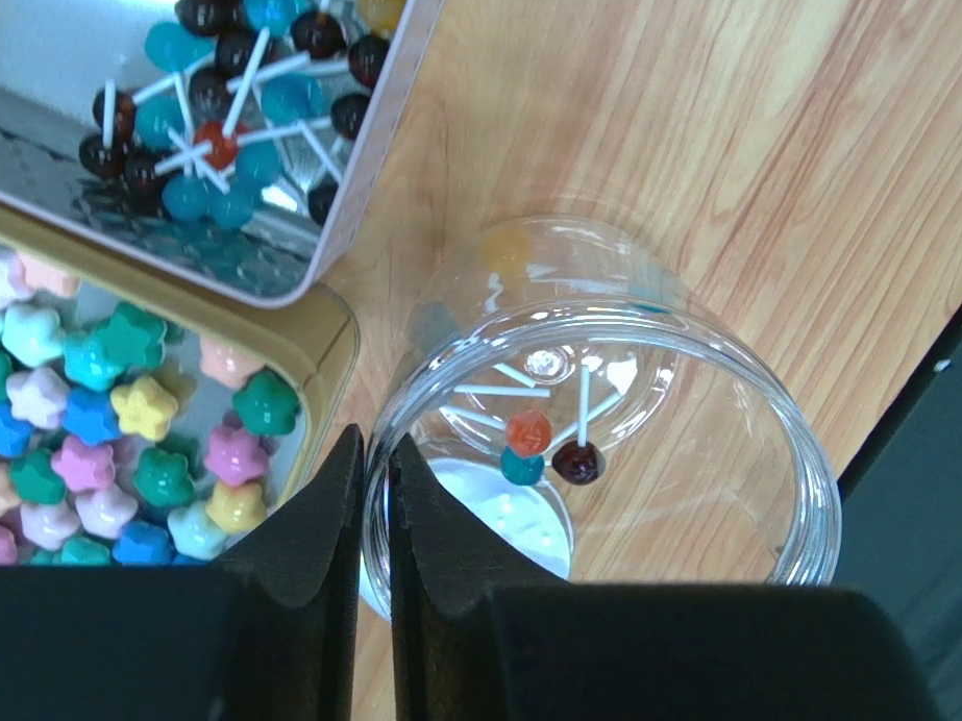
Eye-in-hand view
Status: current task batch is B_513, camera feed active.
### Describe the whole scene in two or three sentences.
A clear round container stands on a light wood-grain surface, holding a few small ball-headed pieces with white sticks, while a dark gripper reaches in from the bottom of the view. To the left, a metallic tin holds more of these pieces in colours such as dark brown and blue, and a tan-edged container below it holds glossy star-shaped beads in many colours. A round white object sits near the clear container.

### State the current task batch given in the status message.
The current task batch is B_513.

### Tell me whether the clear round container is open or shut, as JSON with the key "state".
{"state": "open"}

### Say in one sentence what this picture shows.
The picture shows a dark gripper at the rim of a clear container on a wood-grain surface, beside containers of colourful star-shaped beads and small ball-headed sticks.

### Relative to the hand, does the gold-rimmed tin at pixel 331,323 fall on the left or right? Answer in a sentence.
To grasp the gold-rimmed tin at pixel 331,323, the jaws have to slide left.

